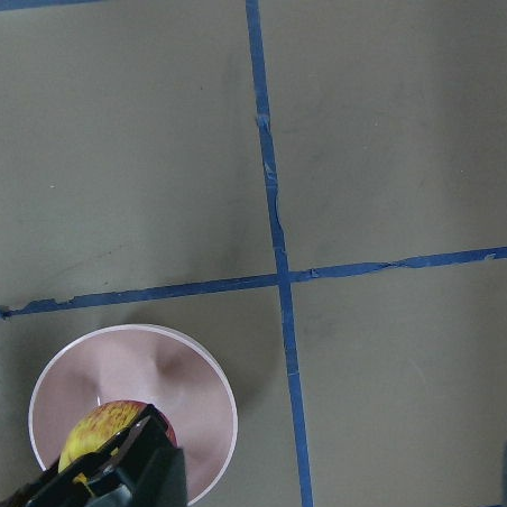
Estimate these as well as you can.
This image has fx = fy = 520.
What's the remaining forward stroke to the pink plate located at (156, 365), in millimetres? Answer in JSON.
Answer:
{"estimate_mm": 276}
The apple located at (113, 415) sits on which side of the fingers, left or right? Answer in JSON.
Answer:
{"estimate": "left"}
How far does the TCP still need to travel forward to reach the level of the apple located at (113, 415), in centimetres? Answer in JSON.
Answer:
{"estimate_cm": 18.2}
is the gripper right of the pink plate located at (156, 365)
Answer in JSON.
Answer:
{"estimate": true}
